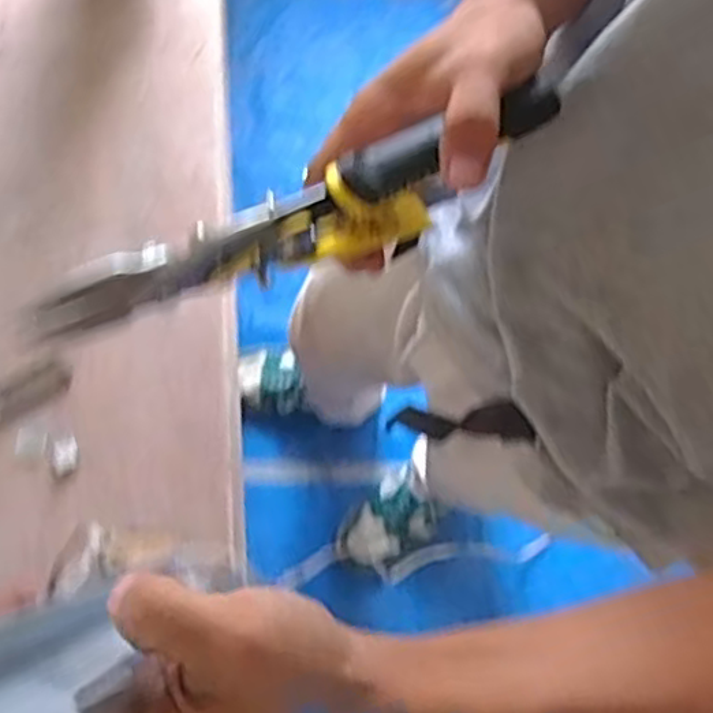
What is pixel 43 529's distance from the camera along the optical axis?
704 millimetres

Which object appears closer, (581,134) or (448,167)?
(448,167)

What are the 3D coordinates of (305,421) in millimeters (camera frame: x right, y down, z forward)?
(-86, 102, 1423)

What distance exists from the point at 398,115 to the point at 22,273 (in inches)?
20.78

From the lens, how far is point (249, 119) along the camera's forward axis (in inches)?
62.72

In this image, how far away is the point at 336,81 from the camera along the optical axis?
5.475 feet

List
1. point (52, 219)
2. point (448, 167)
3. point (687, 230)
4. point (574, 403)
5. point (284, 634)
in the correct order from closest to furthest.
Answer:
point (284, 634) → point (448, 167) → point (687, 230) → point (574, 403) → point (52, 219)

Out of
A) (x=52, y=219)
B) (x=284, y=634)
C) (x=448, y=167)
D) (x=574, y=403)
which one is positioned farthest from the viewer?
(x=52, y=219)

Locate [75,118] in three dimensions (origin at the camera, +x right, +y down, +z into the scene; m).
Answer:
(-0.294, -0.247, 0.838)

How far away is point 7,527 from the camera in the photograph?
70.1cm

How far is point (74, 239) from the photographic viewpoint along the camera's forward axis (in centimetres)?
80.2

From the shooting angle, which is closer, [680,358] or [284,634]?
[284,634]

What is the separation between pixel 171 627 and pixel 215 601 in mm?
16

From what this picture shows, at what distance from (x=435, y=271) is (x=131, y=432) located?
342 mm

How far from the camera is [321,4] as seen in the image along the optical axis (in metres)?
1.685

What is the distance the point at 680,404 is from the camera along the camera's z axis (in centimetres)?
41.3

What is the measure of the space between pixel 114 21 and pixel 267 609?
0.759 metres

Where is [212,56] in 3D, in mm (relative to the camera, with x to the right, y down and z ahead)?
(-156, -324, 868)

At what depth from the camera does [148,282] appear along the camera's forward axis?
31.5 cm

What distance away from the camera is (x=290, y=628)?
29.3 centimetres

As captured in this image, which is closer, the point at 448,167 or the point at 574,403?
the point at 448,167

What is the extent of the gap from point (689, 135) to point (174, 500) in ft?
1.715

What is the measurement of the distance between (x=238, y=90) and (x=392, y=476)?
0.790 metres
